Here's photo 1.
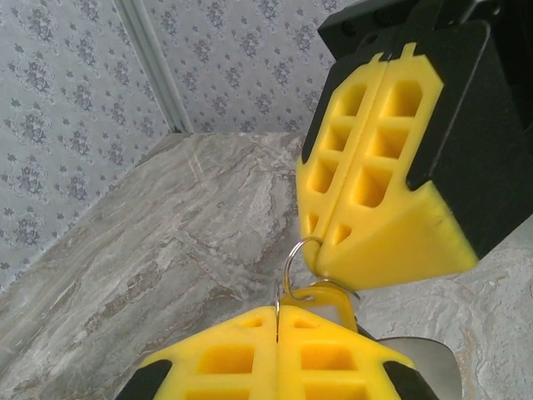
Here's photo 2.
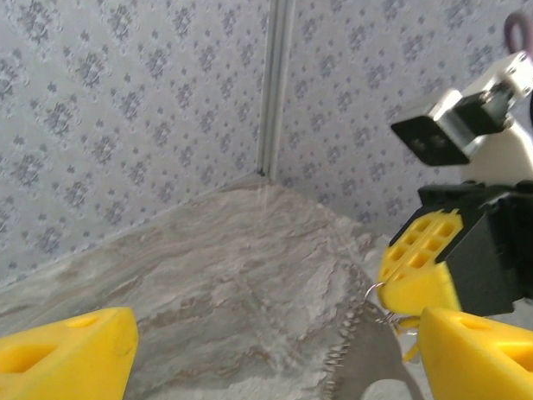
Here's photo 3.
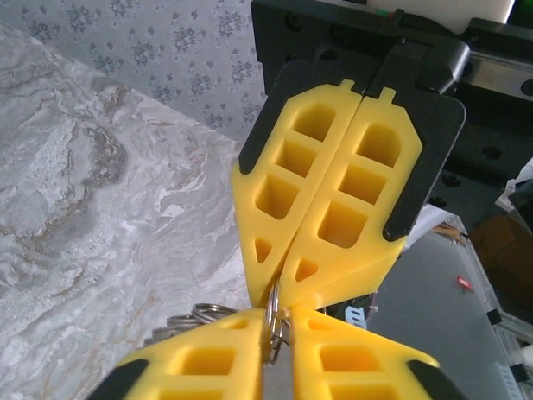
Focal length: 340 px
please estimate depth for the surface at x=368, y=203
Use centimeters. 8.5cm.
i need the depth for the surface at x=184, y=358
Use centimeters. 6.7cm.
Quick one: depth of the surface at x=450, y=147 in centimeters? 8.2cm.
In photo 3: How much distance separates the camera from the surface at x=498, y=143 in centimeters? 10.8cm.
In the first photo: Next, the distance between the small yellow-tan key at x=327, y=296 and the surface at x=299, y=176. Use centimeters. 3.9cm.
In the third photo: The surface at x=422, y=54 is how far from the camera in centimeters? 9.1cm.
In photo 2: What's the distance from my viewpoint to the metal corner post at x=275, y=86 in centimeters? 82.9cm.
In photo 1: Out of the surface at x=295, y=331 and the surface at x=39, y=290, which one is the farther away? The surface at x=39, y=290.
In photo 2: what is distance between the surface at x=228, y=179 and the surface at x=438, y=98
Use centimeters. 70.9cm.
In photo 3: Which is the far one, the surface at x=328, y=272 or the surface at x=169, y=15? The surface at x=169, y=15.
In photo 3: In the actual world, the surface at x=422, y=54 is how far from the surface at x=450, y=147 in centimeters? 2.8cm.
